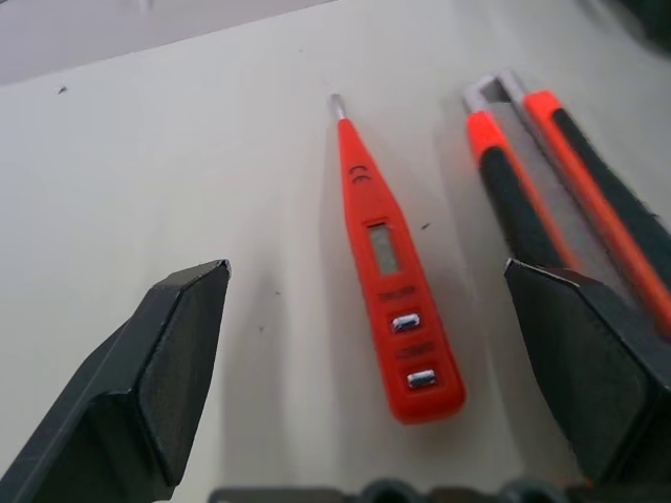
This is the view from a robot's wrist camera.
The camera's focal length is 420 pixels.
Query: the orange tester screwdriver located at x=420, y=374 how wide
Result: The orange tester screwdriver located at x=420, y=374 measures 1.6 cm across.
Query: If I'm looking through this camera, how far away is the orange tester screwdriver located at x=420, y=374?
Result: The z-distance from the camera to the orange tester screwdriver located at x=420, y=374 is 9.3 cm.
